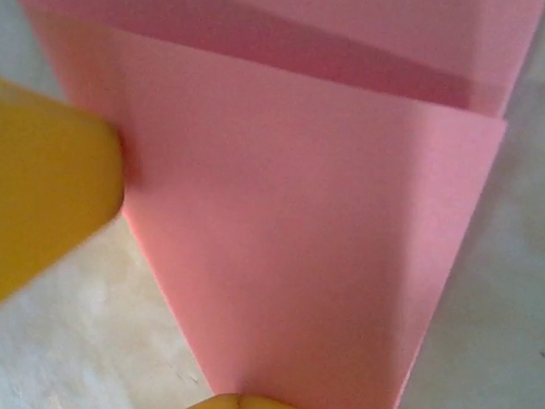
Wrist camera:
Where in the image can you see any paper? x=308, y=259
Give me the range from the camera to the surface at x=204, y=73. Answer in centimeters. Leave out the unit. 8.3
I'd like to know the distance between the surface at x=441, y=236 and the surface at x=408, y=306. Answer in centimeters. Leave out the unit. 1.1
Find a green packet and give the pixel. Not found.
